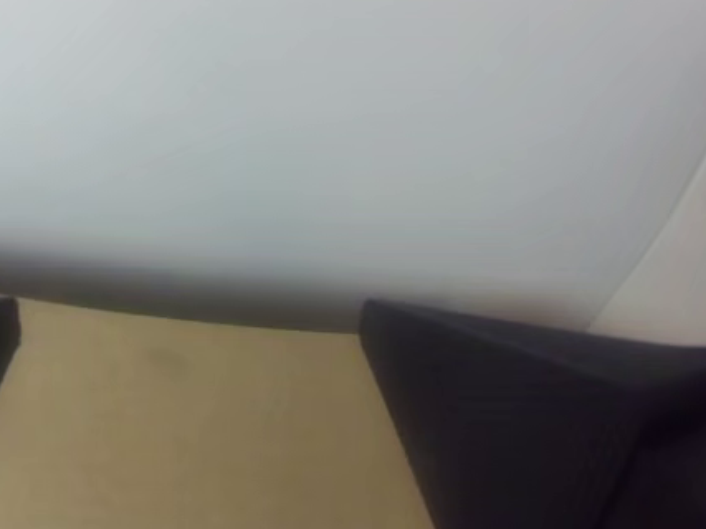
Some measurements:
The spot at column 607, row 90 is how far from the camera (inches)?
20.5
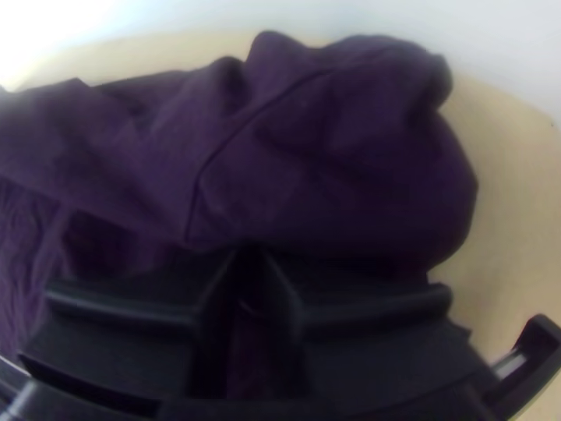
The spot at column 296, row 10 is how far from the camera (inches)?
11.0
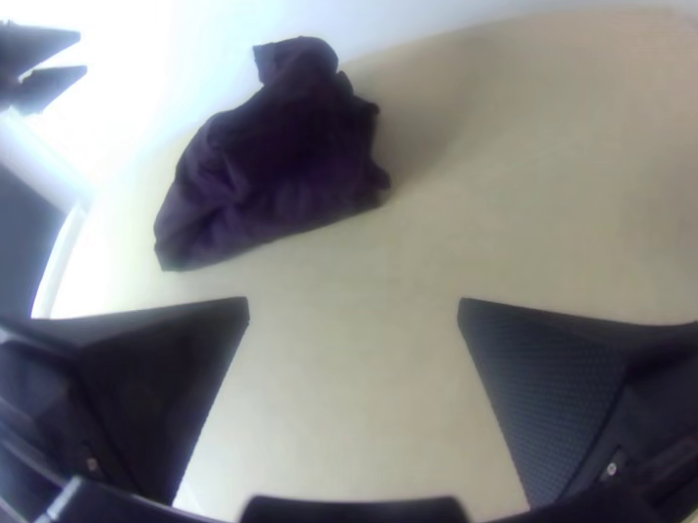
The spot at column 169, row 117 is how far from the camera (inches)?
25.1
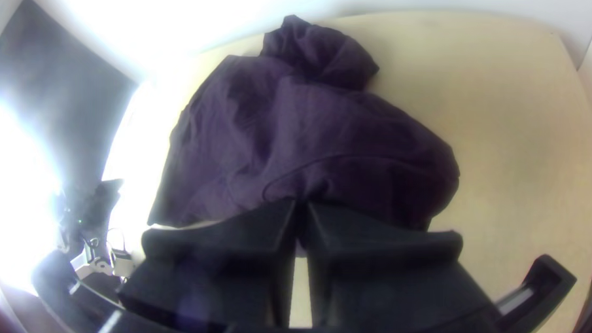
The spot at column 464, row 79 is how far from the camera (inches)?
9.1
